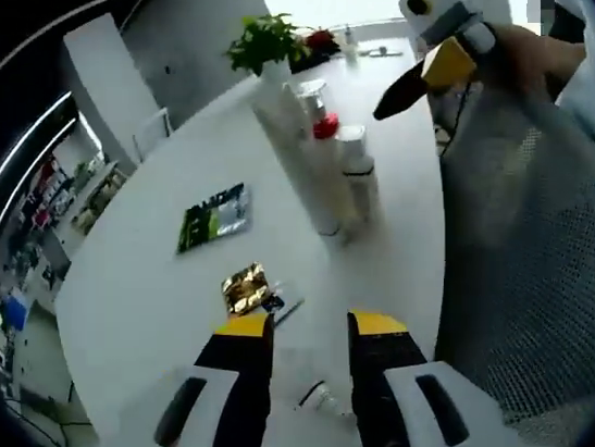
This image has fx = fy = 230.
Determine whether the spot at pixel (326,308) is positioned farther from the camera than the white table at pixel (148,274).
Nope
Who's farther from the camera here, the spot at pixel (161,102) or the spot at pixel (374,179)?
The spot at pixel (161,102)
the depth at the spot at pixel (319,66)?
90.5 cm
For this image, determine the depth of the spot at pixel (280,315).
22.9 cm
Tell me if the spot at pixel (422,118) is farther away than the spot at pixel (298,286).
Yep
